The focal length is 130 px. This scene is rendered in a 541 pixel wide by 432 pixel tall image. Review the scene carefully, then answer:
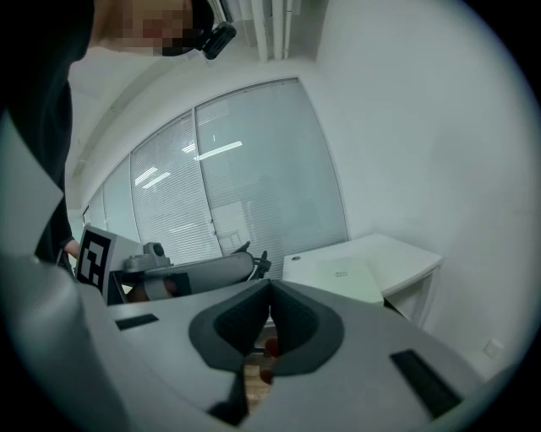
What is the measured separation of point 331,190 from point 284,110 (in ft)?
2.620

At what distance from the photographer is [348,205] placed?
37.10 inches

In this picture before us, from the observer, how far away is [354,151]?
0.899 m

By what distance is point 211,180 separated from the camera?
0.978m

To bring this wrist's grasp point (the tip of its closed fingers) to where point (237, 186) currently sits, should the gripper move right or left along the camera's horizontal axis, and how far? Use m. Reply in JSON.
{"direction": "left", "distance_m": 0.263}

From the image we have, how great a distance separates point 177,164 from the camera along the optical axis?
0.986 meters

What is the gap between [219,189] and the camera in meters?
0.982

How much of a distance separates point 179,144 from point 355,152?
5.260ft

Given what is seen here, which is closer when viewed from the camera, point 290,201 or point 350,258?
point 350,258

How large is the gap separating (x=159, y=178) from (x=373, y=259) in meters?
1.841

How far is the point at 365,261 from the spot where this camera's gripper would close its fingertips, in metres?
0.722

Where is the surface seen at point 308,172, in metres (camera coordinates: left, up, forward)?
(-0.288, 0.338, 0.943)

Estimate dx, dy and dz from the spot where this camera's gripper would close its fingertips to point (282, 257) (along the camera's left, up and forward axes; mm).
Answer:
(-101, -291, 898)

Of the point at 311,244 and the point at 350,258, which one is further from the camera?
the point at 311,244

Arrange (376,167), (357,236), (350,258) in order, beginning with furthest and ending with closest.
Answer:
(357,236)
(376,167)
(350,258)

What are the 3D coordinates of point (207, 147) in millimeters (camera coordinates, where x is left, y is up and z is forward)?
(552, 596, 958)

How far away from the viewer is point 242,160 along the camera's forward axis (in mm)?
956

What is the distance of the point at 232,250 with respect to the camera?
3.338 ft

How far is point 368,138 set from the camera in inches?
30.23

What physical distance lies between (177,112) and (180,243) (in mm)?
1355

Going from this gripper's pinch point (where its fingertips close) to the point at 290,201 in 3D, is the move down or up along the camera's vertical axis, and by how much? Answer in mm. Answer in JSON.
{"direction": "up", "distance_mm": 165}

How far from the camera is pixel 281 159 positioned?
0.943 meters

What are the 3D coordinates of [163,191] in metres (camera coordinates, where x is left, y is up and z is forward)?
(1.051, 0.241, 1.013)

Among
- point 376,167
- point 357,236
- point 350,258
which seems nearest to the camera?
point 350,258

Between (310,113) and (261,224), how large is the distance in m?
1.049

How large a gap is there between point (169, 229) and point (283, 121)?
4.716ft

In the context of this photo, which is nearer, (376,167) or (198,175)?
(376,167)
